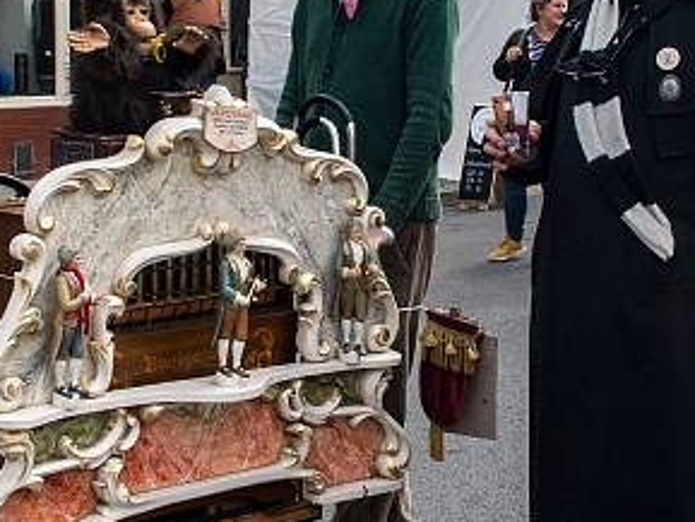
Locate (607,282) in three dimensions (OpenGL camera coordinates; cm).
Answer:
(57, -5, -404)

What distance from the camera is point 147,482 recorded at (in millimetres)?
3950

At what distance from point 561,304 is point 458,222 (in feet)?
32.5

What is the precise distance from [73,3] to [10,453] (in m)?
13.3

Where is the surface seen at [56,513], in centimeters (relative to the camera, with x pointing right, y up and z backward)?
(-61, -53, -378)

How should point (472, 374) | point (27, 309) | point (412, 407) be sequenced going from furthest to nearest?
point (412, 407), point (472, 374), point (27, 309)

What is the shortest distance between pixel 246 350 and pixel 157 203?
0.47 metres

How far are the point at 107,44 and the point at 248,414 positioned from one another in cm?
326

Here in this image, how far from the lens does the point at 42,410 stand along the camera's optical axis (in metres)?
3.70

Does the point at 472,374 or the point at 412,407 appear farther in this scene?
the point at 412,407

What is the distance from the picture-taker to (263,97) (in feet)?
55.9

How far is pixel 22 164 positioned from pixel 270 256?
12055 millimetres

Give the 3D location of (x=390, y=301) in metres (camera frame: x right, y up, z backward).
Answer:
(0.10, -0.10, -4.38)

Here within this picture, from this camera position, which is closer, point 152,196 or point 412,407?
point 152,196

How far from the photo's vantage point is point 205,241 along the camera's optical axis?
13.0 ft

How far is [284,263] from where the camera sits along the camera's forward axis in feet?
13.6

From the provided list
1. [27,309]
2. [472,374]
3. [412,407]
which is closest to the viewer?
[27,309]

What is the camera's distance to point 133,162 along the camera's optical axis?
381 cm

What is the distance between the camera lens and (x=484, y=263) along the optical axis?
11692 mm

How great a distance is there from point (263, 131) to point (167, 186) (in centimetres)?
27

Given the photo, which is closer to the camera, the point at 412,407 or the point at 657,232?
the point at 657,232

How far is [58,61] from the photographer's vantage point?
16351mm

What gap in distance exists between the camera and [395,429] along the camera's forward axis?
4.45 metres
